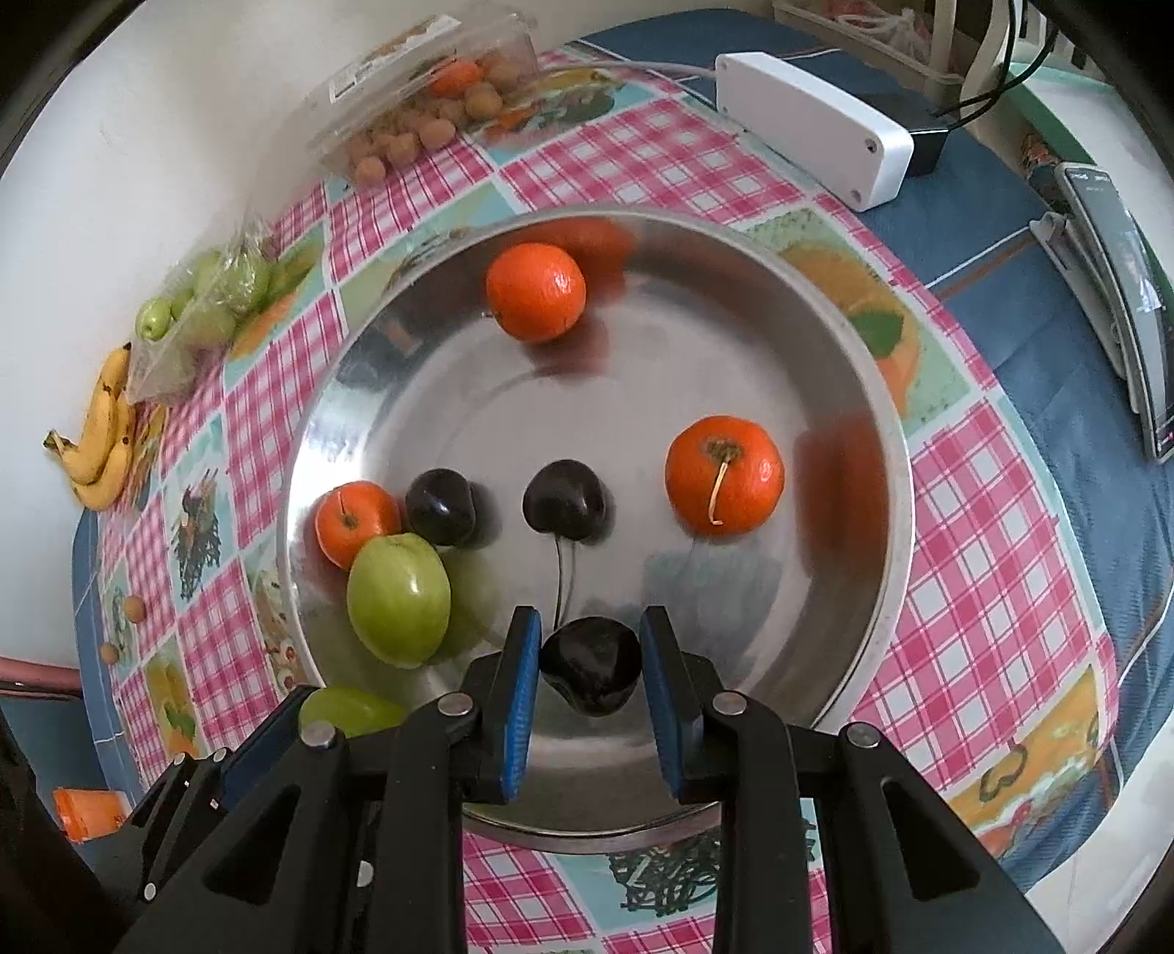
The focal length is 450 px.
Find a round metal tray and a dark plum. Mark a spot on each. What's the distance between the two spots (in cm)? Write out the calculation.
Round metal tray: at (698, 326), depth ≈ 15.9 cm
Dark plum: at (588, 657), depth ≈ 11.3 cm
Difference in the image plane ≈ 11.6 cm
Depth difference = 15.9 − 11.3 = 4.6 cm
Straight-line distance = √(difference in the image plane² + depth difference²) = √(11.6² + 4.6²) = 12.5 cm
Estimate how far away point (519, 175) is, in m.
0.207
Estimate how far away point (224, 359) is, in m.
0.258
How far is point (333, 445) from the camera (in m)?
0.179
